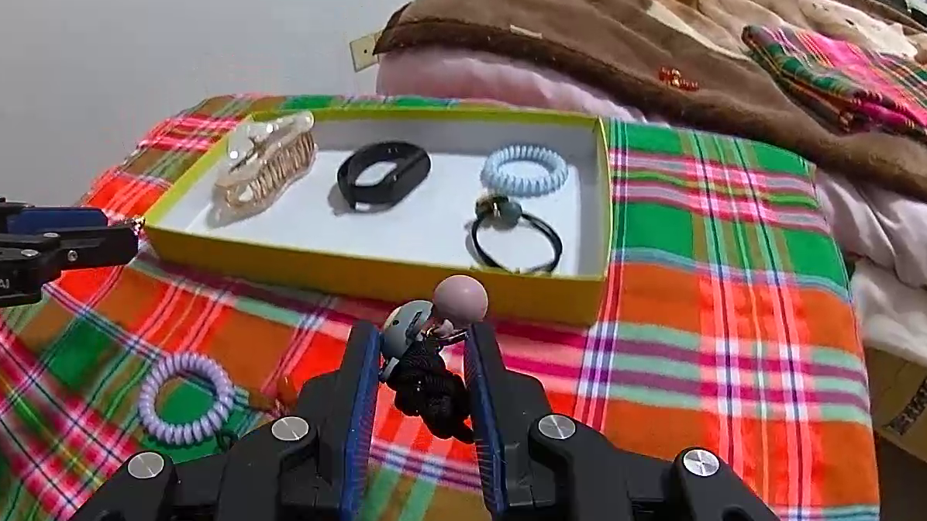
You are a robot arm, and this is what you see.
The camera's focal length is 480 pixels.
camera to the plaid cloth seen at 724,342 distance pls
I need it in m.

0.188 m

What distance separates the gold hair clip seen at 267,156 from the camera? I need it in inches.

12.3 in

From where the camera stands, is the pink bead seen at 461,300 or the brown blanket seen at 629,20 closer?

the pink bead

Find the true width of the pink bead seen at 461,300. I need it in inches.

0.6 in

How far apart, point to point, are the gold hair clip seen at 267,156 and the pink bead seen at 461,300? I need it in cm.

22.7 cm

